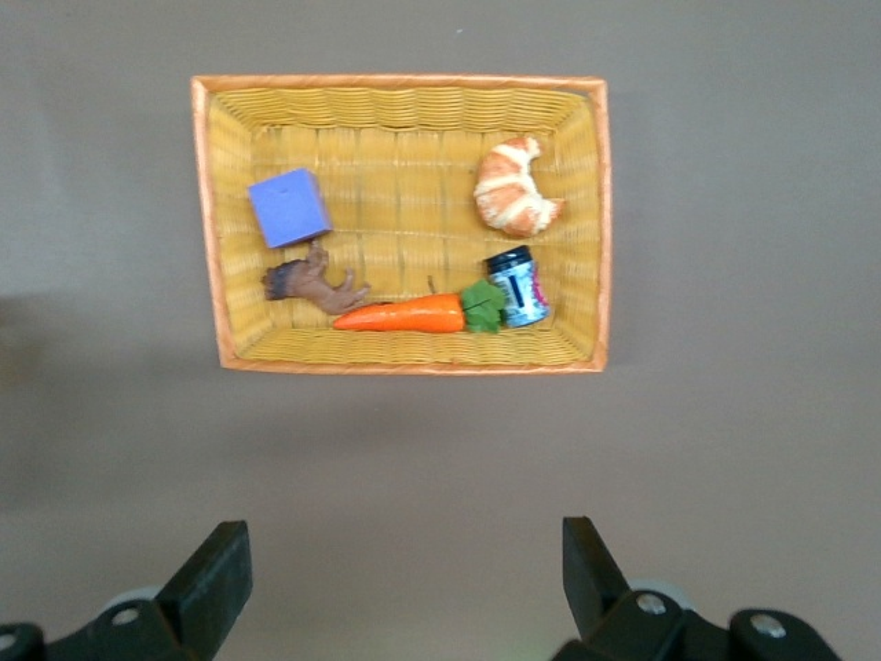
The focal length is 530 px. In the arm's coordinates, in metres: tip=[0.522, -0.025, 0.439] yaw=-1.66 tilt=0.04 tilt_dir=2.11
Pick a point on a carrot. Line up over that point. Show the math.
Carrot: pixel (435, 313)
Where the gripper would land: (442, 334)
Offset right in the image ~ -0.007 m
Offset up in the image ~ 0.022 m
Image right, in the arm's axes = (cos(yaw), sin(yaw)) = (cos(-1.66), sin(-1.66)) = (-0.089, -0.996)
Image up, in the arm's axes = (-sin(yaw), cos(yaw)) = (0.996, -0.089)
Move = offset right * image right + offset up * image up = -0.007 * (-0.089, -0.996) + 0.022 * (0.996, -0.089) = (0.023, 0.005) m
Target = tip + move = (0.522, -0.025) + (0.023, 0.005) = (0.545, -0.020) m
Distance to move = sqrt(0.023**2 + 0.005**2) = 0.024 m
Lined up to begin with (within 0.02 m)? 0.024 >= 0.02, so no
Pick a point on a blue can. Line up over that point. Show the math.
Blue can: pixel (512, 269)
Where the gripper would land: (442, 334)
Offset right in the image ~ 0.073 m
Offset up in the image ~ 0.069 m
Image right, in the arm's axes = (cos(yaw), sin(yaw)) = (cos(-1.66), sin(-1.66)) = (-0.089, -0.996)
Image up, in the arm's axes = (-sin(yaw), cos(yaw)) = (0.996, -0.089)
Move = offset right * image right + offset up * image up = 0.073 * (-0.089, -0.996) + 0.069 * (0.996, -0.089) = (0.062, -0.079) m
Target = tip + move = (0.522, -0.025) + (0.062, -0.079) = (0.584, -0.104) m
Distance to move = sqrt(0.062**2 + (-0.079)**2) = 0.100 m
Lined up to begin with (within 0.02 m)? 0.100 >= 0.02, so no
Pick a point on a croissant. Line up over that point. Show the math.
Croissant: pixel (512, 205)
Where the gripper would land: (442, 334)
Offset right in the image ~ 0.073 m
Offset up in the image ~ 0.132 m
Image right, in the arm's axes = (cos(yaw), sin(yaw)) = (cos(-1.66), sin(-1.66)) = (-0.089, -0.996)
Image up, in the arm's axes = (-sin(yaw), cos(yaw)) = (0.996, -0.089)
Move = offset right * image right + offset up * image up = 0.073 * (-0.089, -0.996) + 0.132 * (0.996, -0.089) = (0.125, -0.084) m
Target = tip + move = (0.522, -0.025) + (0.125, -0.084) = (0.647, -0.109) m
Distance to move = sqrt(0.125**2 + (-0.084)**2) = 0.151 m
Lined up to begin with (within 0.02 m)? 0.151 >= 0.02, so no
